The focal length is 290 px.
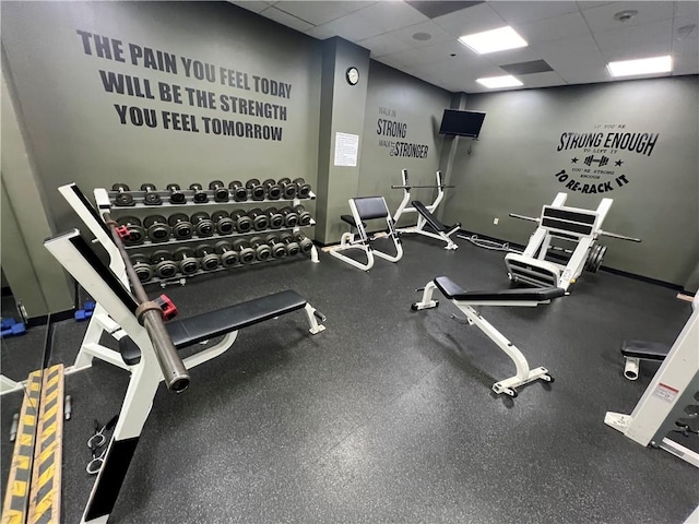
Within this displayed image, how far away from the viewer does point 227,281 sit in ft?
9.50

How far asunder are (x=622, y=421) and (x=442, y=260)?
2586mm

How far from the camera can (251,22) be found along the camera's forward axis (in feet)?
9.19

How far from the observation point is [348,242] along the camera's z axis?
3.85 meters

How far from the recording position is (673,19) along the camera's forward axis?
7.11 feet

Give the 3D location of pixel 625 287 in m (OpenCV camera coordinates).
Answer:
(3.44, 0.32, 3.62)

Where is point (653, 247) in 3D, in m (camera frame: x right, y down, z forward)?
(3.92, -0.19, 3.74)

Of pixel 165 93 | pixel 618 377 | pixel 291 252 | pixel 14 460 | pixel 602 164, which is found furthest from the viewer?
pixel 602 164

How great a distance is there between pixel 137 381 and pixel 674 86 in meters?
5.63

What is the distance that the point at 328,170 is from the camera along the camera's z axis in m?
3.68

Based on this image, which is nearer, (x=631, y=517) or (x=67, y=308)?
(x=631, y=517)

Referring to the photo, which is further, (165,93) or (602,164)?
(602,164)

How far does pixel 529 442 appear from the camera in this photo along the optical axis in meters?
1.45

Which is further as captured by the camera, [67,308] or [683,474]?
[67,308]

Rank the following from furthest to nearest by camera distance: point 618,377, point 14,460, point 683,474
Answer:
point 618,377 → point 683,474 → point 14,460

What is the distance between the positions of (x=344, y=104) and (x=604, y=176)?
145 inches

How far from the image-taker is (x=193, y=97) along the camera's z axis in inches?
105

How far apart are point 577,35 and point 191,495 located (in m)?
4.19

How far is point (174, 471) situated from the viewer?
1203mm

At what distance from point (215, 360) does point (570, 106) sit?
5.38m

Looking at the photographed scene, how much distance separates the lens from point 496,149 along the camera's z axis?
16.1 feet

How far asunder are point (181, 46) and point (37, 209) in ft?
5.73

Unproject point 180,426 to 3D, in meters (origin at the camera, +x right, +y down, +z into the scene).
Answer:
(-0.81, 0.79, 1.39)
